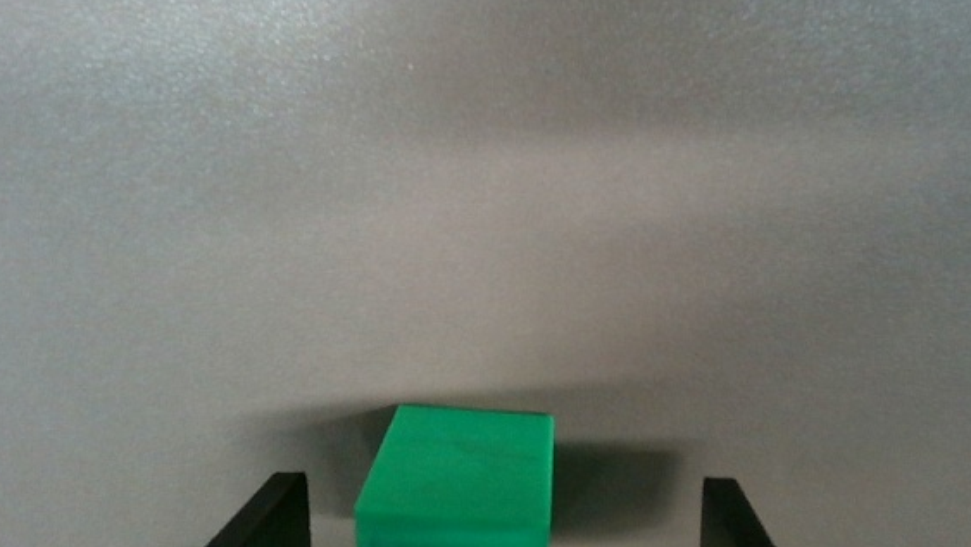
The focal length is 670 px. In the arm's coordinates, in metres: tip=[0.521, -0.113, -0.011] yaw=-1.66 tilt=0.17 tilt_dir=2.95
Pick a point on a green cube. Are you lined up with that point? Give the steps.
Green cube: at (457, 528)
Spot straight below the gripper: (506, 518)
Error right in the picture ≈ -0.004 m
Error up in the picture ≈ 0.029 m
Picture right, in the arm's axes = (cos(yaw), sin(yaw)) = (cos(-1.66), sin(-1.66)) = (-0.089, -0.996)
Picture up, in the arm's axes = (-sin(yaw), cos(yaw)) = (0.996, -0.089)
Move = error right × picture right + error up × picture up = -0.004 × (-0.089, -0.996) + 0.029 × (0.996, -0.089) = (0.029, 0.001) m
New position = tip + move = (0.521, -0.113) + (0.029, 0.001) = (0.550, -0.112) m
Distance to move = √(0.029² + 0.001²) = 0.029 m
Lined up (within 0.02 m)? 0.029 ≥ 0.02, so no
